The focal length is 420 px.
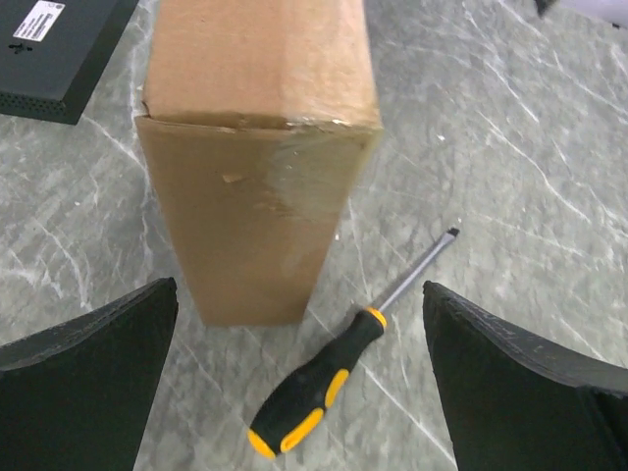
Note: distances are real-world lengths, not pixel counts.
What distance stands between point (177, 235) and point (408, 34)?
355 mm

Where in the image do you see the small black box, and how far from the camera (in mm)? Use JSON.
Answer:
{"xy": [28, 49], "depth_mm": 321}

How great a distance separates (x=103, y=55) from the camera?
0.346m

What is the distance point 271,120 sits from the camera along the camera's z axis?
10.9 centimetres

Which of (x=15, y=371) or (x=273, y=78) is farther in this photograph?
(x=273, y=78)

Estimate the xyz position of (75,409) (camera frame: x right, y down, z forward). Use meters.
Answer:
(-0.049, 0.036, 0.087)

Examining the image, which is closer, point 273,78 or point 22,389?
point 22,389

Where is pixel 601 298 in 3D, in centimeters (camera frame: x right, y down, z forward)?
(20.7, 4.6, 30.2)

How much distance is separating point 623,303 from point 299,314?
23.8 cm

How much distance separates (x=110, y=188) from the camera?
11.79 inches

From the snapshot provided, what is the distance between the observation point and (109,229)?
28.6 cm

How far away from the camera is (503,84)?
15.58 inches

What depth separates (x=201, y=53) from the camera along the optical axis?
0.115m

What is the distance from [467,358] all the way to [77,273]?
9.90 inches

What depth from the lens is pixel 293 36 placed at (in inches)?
4.74

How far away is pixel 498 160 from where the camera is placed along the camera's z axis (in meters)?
0.351

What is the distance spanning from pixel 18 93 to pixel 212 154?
0.885ft

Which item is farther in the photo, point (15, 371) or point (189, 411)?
point (189, 411)

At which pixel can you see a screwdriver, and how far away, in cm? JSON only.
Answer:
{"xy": [323, 392], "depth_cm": 22.6}
